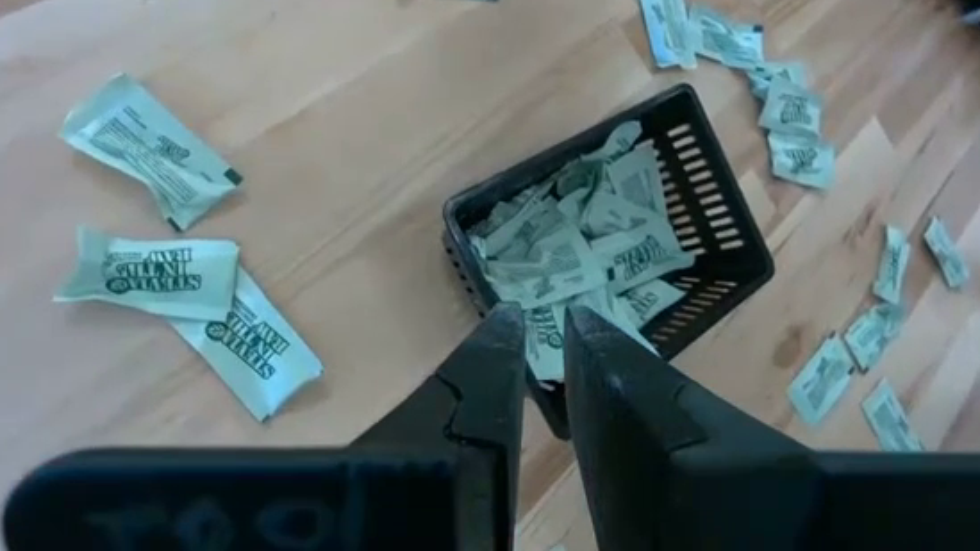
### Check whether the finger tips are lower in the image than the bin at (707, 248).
Yes.

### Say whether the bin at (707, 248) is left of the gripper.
no

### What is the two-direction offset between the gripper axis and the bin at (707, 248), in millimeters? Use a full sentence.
In the gripper frame, pointing the fingers straight at the bin at (707, 248) calls for a shift of 106 millimetres to the right and 61 millimetres down.

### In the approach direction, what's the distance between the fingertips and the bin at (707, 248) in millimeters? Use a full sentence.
Only counting the approach direction, the bin at (707, 248) is forward of the fingertip plane by 203 millimetres.

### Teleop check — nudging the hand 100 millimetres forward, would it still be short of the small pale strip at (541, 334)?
yes

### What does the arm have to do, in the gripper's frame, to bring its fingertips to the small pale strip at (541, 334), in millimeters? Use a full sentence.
The hand-frame displacement from the fingertips to the small pale strip at (541, 334) is 11 millimetres to the right, 84 millimetres down and 148 millimetres forward.

